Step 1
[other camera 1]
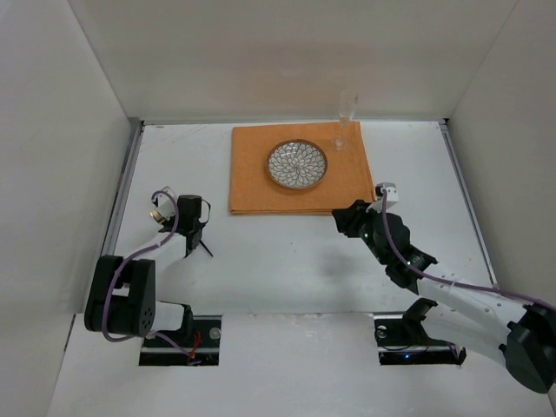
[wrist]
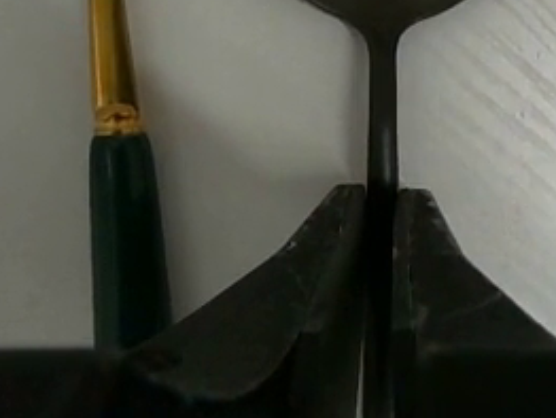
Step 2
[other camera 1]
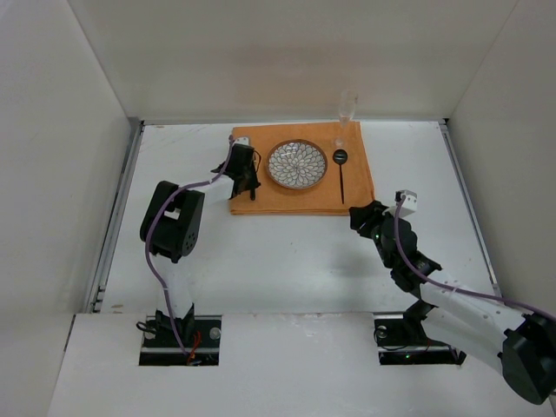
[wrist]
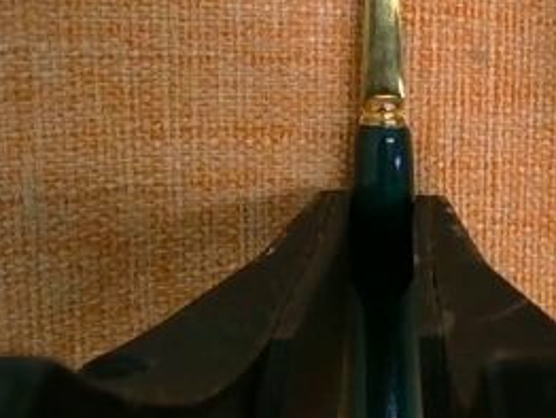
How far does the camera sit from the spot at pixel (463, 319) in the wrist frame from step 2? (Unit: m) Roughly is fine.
0.09 m

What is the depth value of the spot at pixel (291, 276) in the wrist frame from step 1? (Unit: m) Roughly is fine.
0.10 m

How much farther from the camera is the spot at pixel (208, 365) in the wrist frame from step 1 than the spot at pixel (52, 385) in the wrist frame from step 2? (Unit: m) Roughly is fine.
0.04 m

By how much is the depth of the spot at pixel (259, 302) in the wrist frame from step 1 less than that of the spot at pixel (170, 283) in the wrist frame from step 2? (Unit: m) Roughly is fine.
0.05 m

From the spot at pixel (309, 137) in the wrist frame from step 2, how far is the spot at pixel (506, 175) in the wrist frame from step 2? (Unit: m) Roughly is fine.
0.04 m

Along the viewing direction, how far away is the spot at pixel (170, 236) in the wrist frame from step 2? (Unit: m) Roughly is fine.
0.15 m

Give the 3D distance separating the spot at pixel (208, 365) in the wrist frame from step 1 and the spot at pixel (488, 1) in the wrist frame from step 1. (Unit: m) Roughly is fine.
0.10 m

